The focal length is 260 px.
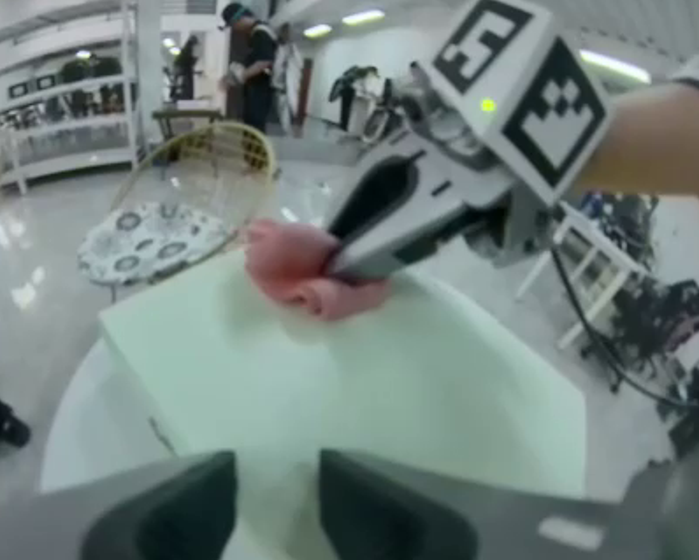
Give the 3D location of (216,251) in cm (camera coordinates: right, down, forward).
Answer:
(-27.6, -6.7, 51.7)

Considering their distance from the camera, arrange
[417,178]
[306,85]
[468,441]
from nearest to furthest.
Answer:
[468,441] → [417,178] → [306,85]

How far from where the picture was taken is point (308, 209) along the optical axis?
2194 mm

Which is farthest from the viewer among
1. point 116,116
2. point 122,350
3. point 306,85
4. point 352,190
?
point 306,85

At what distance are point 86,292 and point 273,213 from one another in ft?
4.617

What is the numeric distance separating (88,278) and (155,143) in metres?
2.681

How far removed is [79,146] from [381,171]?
3.709 meters

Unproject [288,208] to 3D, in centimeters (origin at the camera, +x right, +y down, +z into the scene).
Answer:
(-47.2, -59.8, 212.5)

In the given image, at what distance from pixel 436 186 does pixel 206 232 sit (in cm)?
67.0

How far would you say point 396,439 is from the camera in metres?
0.119

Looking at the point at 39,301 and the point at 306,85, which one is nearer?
the point at 39,301

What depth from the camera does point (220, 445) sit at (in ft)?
0.292

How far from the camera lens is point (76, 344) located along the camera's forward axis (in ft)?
2.171

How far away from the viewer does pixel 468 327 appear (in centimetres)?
18.2

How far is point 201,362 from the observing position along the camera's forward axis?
4.29 inches

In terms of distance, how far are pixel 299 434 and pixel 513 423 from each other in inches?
5.33

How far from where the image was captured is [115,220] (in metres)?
0.569

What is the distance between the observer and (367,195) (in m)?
0.201

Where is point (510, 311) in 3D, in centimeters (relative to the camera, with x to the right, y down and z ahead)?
(119.3, 19.8, 191.9)

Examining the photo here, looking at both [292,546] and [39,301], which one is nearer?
[292,546]

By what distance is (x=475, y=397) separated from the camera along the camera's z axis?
15.0 centimetres

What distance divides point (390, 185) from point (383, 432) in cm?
16.1
